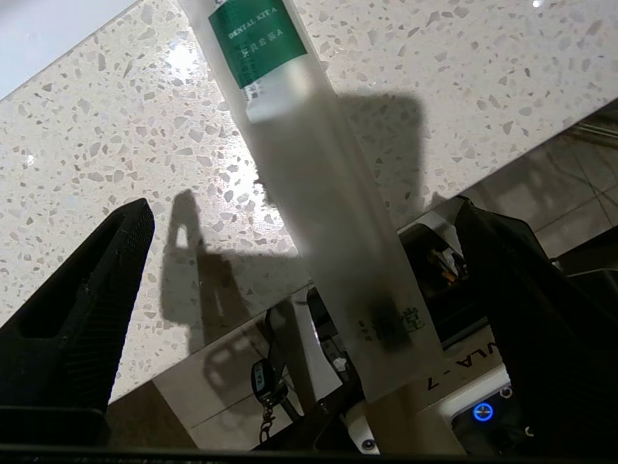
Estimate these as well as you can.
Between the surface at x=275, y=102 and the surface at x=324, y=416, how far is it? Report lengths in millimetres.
Going straight from the surface at x=324, y=416 to the surface at x=275, y=102 covers 287 mm.
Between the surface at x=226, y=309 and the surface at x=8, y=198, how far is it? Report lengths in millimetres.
Going straight from the surface at x=8, y=198 to the surface at x=226, y=309 covers 106 mm.
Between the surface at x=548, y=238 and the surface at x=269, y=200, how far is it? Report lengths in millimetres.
Going straight from the surface at x=269, y=200 to the surface at x=548, y=238 covers 1109 mm.
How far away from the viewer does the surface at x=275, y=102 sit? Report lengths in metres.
Looking through the camera, the surface at x=275, y=102 is about 0.152 m away.
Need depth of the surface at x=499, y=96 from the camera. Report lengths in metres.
From the lens, the surface at x=499, y=96 is about 0.166 m away.
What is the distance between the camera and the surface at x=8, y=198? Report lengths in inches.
The surface at x=8, y=198 has a depth from the camera of 6.6 in.
